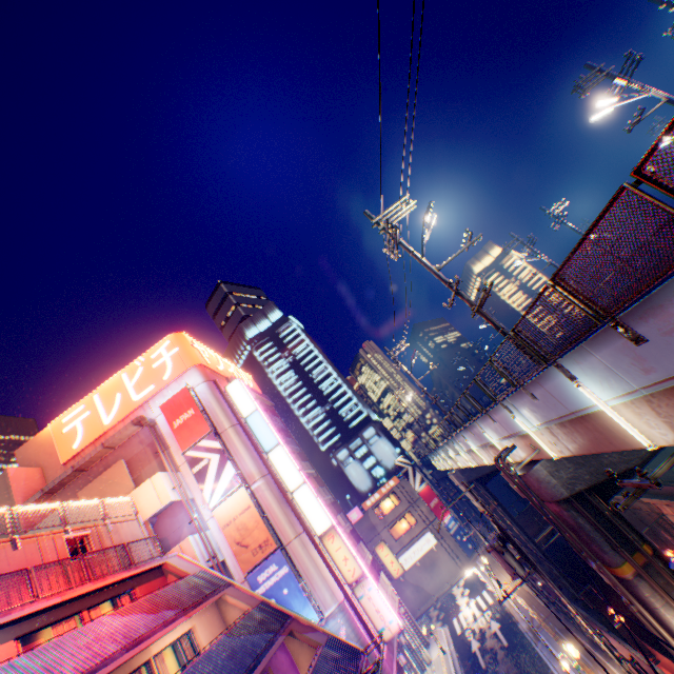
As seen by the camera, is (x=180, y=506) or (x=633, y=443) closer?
(x=633, y=443)

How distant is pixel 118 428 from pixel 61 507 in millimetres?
11863

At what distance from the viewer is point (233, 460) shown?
960 inches

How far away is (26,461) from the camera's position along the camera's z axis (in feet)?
89.9

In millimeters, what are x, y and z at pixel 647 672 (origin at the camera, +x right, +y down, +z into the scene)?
(12173, 13165, 13227)

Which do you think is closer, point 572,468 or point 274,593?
point 572,468

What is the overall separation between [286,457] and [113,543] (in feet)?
37.4

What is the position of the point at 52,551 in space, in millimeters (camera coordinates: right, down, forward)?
(-12250, 9216, 14492)

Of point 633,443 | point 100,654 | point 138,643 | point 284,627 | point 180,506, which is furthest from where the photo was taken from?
point 180,506

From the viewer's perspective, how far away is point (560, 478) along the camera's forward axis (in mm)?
13164

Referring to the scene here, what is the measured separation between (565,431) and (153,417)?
26.1 meters

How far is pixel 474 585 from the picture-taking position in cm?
3456

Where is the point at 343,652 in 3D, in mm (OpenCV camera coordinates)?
(316, 14558, 15555)

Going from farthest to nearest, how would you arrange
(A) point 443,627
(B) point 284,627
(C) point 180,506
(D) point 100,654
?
1. (A) point 443,627
2. (C) point 180,506
3. (B) point 284,627
4. (D) point 100,654

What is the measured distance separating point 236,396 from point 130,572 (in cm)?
1379

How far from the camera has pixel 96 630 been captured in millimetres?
11641

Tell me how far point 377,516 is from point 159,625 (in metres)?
35.5

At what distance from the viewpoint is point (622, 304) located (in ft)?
18.1

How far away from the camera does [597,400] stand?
7.87 meters

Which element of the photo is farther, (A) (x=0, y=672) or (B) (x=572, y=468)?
(B) (x=572, y=468)

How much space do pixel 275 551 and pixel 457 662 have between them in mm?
17289

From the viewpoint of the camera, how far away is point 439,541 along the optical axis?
136ft

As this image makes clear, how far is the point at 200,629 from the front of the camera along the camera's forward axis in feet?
52.4
